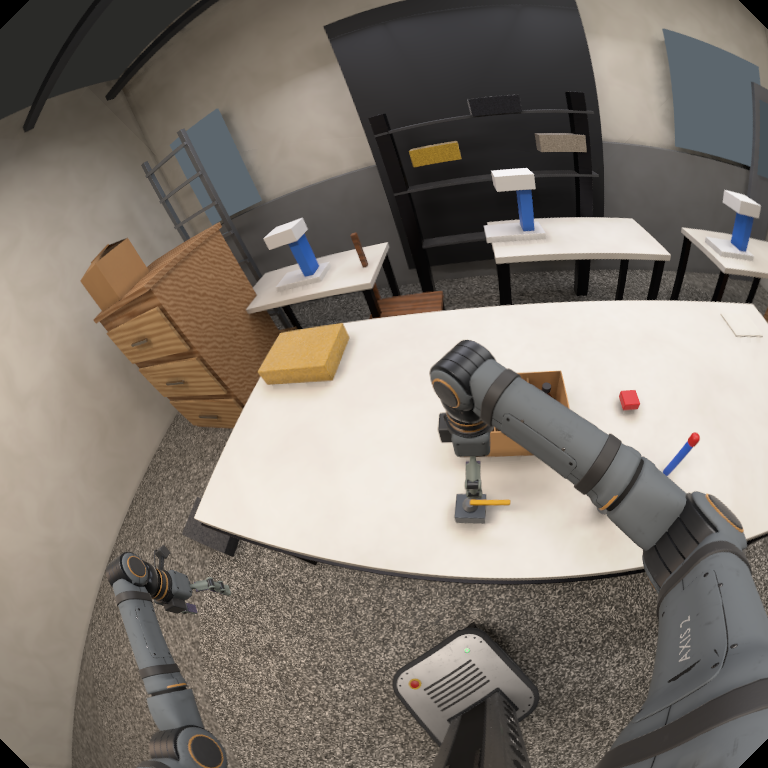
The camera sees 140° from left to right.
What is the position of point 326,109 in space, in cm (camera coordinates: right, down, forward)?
(-46.8, -223.3, 184.7)

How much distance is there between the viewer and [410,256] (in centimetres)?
265.5

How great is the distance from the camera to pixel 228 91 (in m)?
1.680

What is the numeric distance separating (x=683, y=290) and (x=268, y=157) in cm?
397.4

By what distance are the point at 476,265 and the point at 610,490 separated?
277.9 cm

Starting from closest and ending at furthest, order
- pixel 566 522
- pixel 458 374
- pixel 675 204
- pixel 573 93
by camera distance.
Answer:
pixel 458 374 < pixel 566 522 < pixel 573 93 < pixel 675 204

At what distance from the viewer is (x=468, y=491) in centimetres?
45.4

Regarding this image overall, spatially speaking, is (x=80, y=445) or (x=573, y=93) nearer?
(x=573, y=93)

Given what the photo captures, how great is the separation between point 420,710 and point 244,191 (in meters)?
3.697

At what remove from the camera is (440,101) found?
156.9cm

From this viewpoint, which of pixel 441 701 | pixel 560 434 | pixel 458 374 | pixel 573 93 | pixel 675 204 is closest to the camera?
pixel 560 434

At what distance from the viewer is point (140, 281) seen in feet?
4.798

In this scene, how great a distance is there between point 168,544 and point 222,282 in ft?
6.301

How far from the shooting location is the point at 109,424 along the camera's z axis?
6.615 ft

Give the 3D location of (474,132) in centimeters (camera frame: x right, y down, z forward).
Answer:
(65.5, -182.1, 170.6)

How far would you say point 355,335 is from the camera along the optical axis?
1292 millimetres

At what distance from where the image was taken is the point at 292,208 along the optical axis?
8.241ft

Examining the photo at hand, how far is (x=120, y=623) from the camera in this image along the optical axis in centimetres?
129.3

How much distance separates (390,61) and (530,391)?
8.211 feet

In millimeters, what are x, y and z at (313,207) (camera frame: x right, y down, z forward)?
(-635, -1590, 2484)

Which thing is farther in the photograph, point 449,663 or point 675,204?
point 675,204

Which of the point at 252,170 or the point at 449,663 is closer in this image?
the point at 449,663

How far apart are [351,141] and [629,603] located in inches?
137.01
